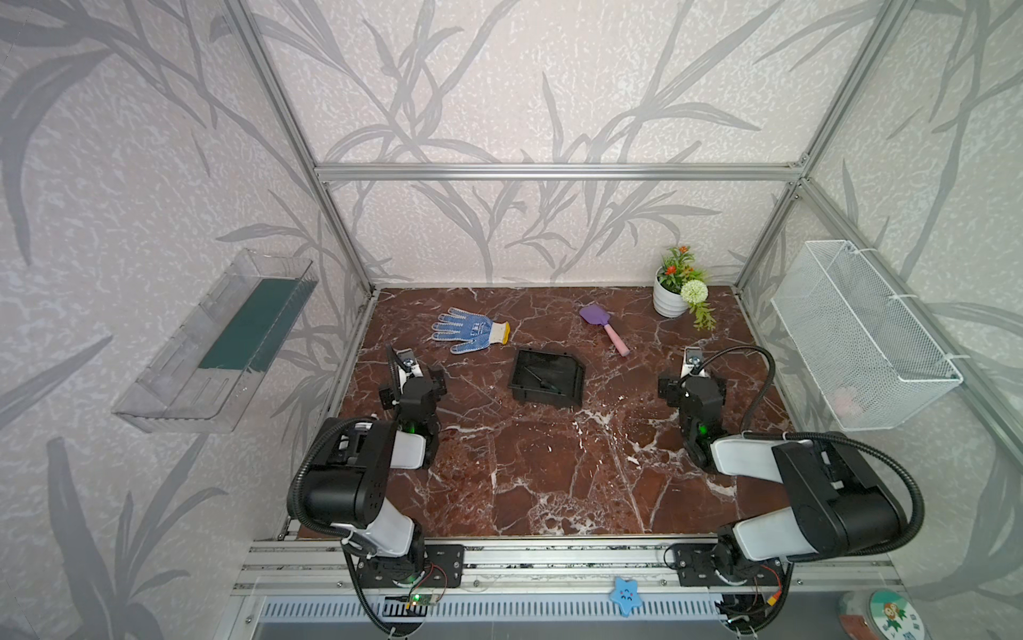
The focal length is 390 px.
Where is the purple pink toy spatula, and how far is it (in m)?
(592, 312), 1.169 m
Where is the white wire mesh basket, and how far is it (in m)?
(878, 365), 0.636 m
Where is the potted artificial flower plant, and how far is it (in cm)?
(682, 287), 103.7 cm
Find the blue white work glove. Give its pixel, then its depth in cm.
(473, 332), 111.7 cm
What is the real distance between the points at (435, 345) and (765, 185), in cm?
97.8
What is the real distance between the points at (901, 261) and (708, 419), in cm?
47.6
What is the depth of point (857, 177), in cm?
83.2
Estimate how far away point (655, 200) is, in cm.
105.8
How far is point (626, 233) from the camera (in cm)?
114.7
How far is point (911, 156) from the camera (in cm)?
72.1
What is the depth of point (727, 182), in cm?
102.0
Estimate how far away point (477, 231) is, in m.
1.127
